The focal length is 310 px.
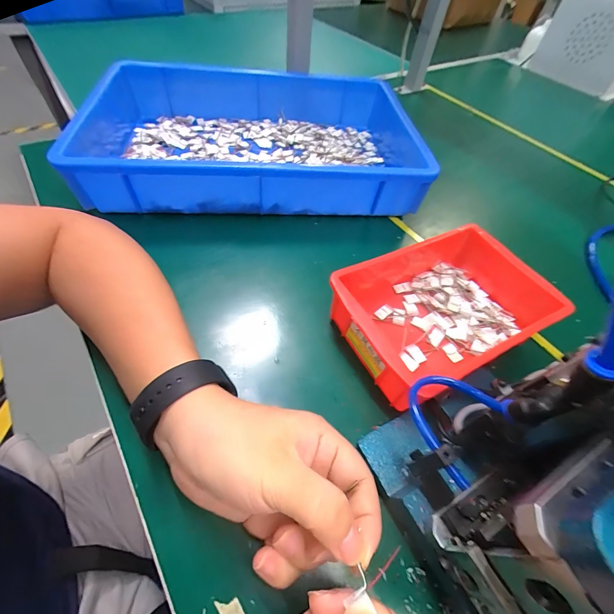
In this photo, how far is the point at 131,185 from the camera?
1.115 feet

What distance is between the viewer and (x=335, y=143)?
51.9 centimetres

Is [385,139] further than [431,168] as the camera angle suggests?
Yes

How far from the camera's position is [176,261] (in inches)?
13.71

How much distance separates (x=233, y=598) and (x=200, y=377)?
140mm

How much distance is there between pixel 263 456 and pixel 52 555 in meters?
0.311

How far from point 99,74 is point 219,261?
697mm

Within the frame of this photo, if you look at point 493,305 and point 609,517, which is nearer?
point 609,517

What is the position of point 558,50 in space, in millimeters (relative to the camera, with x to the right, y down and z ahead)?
(684, -698, 845)

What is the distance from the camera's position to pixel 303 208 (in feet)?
1.337

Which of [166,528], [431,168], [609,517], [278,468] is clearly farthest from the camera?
[431,168]

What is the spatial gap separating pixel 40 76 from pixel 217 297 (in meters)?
0.942

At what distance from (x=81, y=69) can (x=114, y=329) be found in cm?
84.4

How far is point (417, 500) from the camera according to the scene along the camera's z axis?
0.208 m

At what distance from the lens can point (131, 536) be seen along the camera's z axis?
397mm

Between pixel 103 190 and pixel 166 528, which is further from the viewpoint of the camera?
pixel 103 190

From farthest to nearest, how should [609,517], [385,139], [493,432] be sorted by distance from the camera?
[385,139]
[493,432]
[609,517]

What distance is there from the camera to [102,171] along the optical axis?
0.320 meters

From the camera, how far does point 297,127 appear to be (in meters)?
0.540

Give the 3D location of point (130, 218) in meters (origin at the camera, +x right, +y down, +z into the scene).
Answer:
(-0.215, -0.109, 0.380)

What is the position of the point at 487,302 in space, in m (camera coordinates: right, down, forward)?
(0.203, -0.006, 0.348)

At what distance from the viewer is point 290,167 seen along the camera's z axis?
34.4 cm

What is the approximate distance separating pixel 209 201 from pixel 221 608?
0.373 meters
